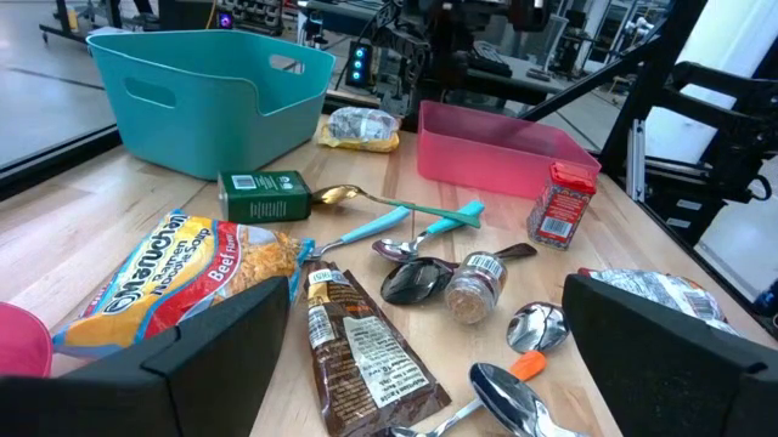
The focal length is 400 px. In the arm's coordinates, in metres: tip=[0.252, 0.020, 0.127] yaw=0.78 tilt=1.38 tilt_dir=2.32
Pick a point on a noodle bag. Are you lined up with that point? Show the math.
Noodle bag: pixel (184, 274)
Spot straight below the gripper: below the picture
Error right in the picture: about -0.125 m
Error up in the picture: about 0.108 m
Picture right, in the arm's axes = (cos(yaw), sin(yaw)) = (cos(0.78), sin(0.78)) = (0.711, 0.703)
Picture up, in the arm's axes = (-sin(yaw), cos(yaw)) = (-0.703, 0.711)
Move = error right * picture right + error up * picture up = -0.125 * (0.711, 0.703) + 0.108 * (-0.703, 0.711) = (-0.165, -0.011) m
Target = tip + move = (0.252, 0.020) + (-0.165, -0.011) = (0.087, 0.009) m
Length of the move = sqrt((-0.165)^2 + (-0.011)^2) = 0.165 m
Lined up (within 0.02 m)? 0.165 >= 0.02, so no
